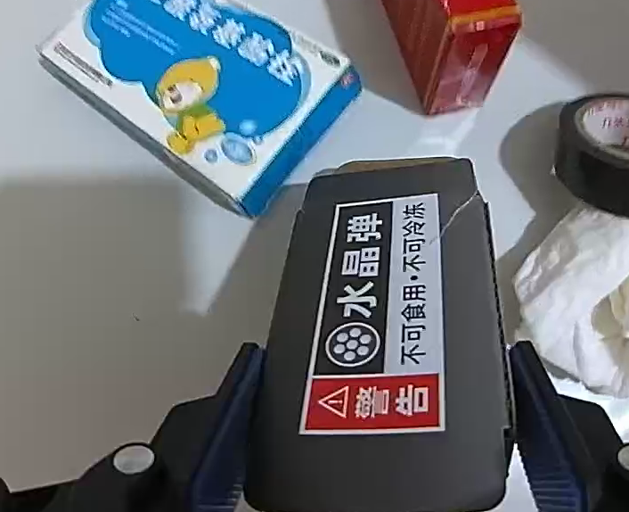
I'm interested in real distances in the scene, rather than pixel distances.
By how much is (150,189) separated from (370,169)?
83 millimetres

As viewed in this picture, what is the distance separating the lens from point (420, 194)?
0.459 feet

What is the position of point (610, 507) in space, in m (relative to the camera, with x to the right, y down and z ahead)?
(0.043, 0.039, 0.067)

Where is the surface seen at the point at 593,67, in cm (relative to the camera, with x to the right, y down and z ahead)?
(11.2, -7.6, 19.1)

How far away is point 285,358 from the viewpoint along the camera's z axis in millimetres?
113

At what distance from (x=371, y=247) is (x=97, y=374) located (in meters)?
0.112

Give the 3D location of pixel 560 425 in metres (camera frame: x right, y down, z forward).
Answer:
(0.041, 0.030, 0.084)

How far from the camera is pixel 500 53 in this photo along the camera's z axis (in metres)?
0.154

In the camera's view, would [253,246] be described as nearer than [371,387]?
No

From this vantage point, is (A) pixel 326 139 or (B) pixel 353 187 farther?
(A) pixel 326 139

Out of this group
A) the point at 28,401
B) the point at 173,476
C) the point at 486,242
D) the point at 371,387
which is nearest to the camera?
the point at 173,476

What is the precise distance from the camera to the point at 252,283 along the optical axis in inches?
7.16

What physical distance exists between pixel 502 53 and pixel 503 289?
3.09 inches

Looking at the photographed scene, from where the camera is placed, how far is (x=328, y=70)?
0.172 m

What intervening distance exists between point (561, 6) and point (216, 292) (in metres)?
0.181

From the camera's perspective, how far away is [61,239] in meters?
0.189

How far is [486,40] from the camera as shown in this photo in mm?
145

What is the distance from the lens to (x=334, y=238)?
0.446 ft

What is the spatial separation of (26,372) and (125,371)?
0.042 m

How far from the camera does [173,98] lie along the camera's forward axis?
17.4 centimetres

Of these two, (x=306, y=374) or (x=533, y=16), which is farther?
(x=533, y=16)

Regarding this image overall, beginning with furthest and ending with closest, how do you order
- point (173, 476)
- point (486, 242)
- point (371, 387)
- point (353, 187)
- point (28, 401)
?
point (28, 401) > point (353, 187) > point (486, 242) > point (371, 387) > point (173, 476)

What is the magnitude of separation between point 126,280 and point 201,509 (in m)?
0.121
